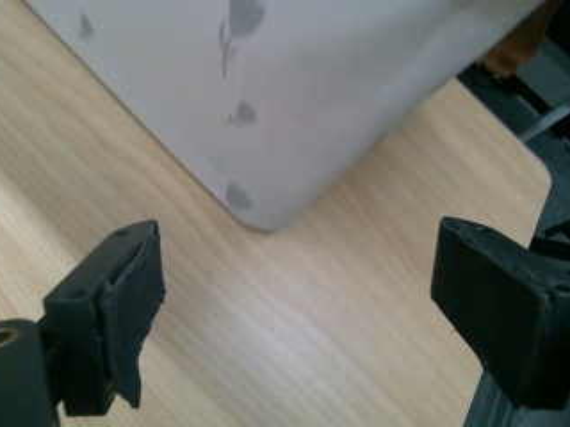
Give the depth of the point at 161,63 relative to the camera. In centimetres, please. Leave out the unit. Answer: 19.2
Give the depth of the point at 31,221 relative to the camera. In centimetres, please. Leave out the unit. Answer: 19.2
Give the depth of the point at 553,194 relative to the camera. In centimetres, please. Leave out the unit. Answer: 175.0
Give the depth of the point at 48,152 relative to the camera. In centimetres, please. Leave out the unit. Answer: 21.1
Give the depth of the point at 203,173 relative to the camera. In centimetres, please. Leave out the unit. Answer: 22.9
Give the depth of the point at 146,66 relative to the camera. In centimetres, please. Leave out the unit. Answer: 20.1
